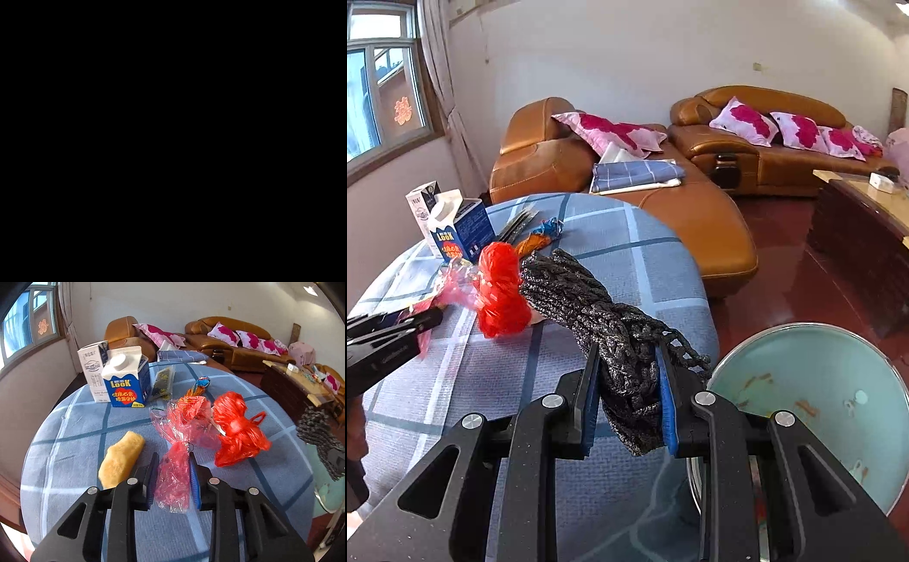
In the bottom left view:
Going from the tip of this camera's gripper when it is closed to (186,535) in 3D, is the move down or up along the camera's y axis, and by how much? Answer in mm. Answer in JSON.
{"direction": "down", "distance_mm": 81}

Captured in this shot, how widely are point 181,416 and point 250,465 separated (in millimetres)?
117

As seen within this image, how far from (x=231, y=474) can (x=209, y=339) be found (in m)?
1.851

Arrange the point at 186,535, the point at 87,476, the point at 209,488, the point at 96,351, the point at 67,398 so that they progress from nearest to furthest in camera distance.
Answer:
the point at 209,488
the point at 186,535
the point at 87,476
the point at 96,351
the point at 67,398

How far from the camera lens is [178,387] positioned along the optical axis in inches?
11.23

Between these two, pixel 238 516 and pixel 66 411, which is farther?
pixel 66 411

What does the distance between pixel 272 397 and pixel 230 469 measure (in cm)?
145.2

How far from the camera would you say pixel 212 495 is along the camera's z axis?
0.228 feet

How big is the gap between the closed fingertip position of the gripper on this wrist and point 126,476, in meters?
0.059

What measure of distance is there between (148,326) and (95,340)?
1395 millimetres

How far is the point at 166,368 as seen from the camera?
0.324m

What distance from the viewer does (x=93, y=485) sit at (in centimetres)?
14.0

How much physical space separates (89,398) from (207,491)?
12.67 inches

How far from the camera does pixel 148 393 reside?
265mm

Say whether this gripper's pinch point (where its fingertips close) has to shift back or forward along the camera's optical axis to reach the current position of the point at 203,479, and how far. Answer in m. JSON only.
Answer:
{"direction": "back", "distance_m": 0.050}

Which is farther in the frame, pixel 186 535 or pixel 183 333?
pixel 183 333

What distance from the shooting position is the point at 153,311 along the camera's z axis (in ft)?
5.385

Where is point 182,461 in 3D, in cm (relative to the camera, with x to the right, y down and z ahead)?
(0.8, 3.2, 11.1)

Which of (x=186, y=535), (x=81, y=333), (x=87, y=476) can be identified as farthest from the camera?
(x=81, y=333)

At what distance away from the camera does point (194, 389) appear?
249 mm

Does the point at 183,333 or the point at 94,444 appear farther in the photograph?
the point at 183,333

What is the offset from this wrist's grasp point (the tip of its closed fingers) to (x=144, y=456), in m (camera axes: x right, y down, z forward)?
(-0.037, 0.010, 0.043)

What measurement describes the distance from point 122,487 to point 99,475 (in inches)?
3.31

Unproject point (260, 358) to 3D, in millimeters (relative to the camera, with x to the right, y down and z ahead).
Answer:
(1361, -1016, 1556)

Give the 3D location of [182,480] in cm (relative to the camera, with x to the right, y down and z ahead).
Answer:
(0.8, 4.8, 10.5)

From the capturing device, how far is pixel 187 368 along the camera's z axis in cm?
34.6

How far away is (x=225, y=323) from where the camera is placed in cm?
170.1
